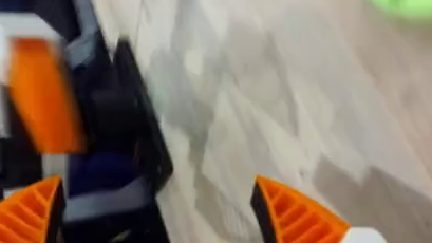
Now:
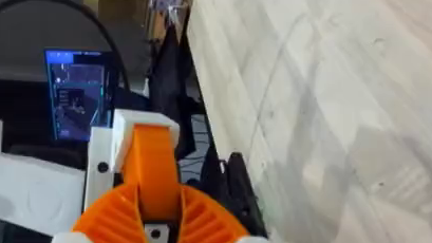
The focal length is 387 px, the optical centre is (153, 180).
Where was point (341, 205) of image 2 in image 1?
[217, 92]
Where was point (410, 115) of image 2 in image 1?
[270, 11]
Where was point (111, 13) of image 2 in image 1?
out of view
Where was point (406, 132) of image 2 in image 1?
[267, 27]
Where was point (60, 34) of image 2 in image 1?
out of view
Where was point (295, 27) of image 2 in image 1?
out of view
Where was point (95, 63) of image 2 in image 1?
out of view
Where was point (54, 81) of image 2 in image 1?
out of view
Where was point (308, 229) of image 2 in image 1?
[191, 114]
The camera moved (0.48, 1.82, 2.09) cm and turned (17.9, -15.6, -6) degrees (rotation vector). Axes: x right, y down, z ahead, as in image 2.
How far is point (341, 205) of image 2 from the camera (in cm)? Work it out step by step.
Same point in image 1: (217, 92)
Lens distortion: small
Without the rotation = (217, 92) rotated by (-17.9, 15.6, 6) degrees = (335, 226)
Parallax in y = 226 − 205 = 21 px
Pixels from centre = 226 − 180 = 46 px
Depth = (focal length × move down − pixels from centre × move ahead) ÷ parallax = (387 × 1.82 − 46 × 2.09) ÷ 21 = (704.34 − 96.14) ÷ 21 = 608.2 ÷ 21 = 29.0 cm
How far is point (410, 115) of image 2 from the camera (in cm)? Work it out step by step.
Same point in image 1: (270, 11)
Lens distortion: small
Without the rotation = (270, 11) rotated by (-17.9, 15.6, 6) degrees = (396, 148)
Parallax in y = 148 − 115 = 33 px
Pixels from centre = 148 − 180 = -32 px
Depth = (focal length × move down − pixels from centre × move ahead) ÷ parallax = (387 × 1.82 − (-32) × 2.09) ÷ 33 = (704.34 − (-66.88)) ÷ 33 = 771.22 ÷ 33 = 23.4 cm
